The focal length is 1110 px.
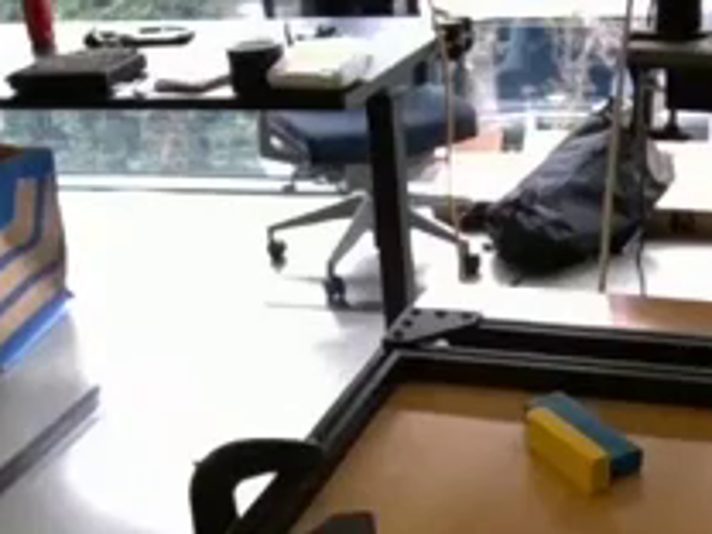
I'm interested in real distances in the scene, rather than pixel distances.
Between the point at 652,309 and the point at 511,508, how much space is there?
0.932ft

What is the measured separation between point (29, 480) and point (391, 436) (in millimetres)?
1878

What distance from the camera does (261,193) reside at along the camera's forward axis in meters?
3.836

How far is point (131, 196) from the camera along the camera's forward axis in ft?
13.349

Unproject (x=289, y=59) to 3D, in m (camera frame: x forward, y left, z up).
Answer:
(2.162, 0.120, 0.386)

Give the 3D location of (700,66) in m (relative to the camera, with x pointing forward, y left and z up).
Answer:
(1.062, -0.331, 0.191)

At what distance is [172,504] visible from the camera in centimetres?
228.8

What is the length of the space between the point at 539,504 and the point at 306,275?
9.001 feet

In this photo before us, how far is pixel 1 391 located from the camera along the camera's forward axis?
2.844 m

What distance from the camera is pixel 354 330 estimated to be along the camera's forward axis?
2983 millimetres

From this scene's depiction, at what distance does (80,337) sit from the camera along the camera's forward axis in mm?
3097

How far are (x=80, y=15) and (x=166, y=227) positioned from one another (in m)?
0.747

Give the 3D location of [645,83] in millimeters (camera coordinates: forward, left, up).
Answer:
(1129, -295, 185)

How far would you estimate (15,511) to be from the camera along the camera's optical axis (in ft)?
7.593

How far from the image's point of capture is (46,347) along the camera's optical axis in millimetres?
3065

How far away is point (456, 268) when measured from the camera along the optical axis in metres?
3.323

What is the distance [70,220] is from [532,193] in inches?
62.87

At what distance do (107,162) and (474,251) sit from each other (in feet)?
4.523
